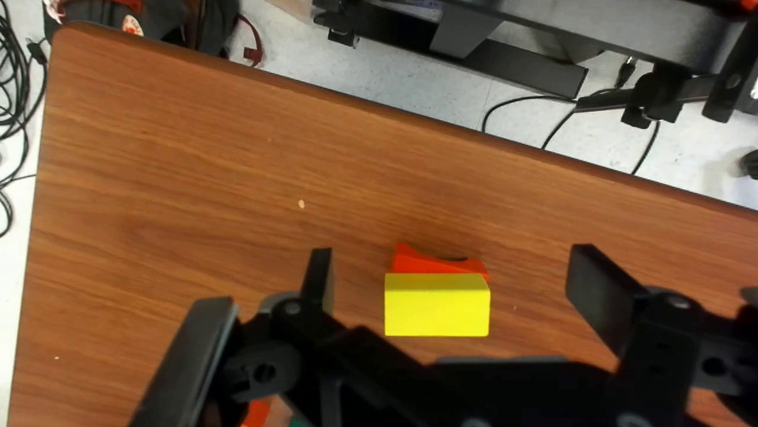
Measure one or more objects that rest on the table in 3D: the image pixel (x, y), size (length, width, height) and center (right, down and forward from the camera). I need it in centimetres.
1. red block: [405, 259]; [6.2, 1.4, 2.8]; [4.0, 3.2, 28.5] cm

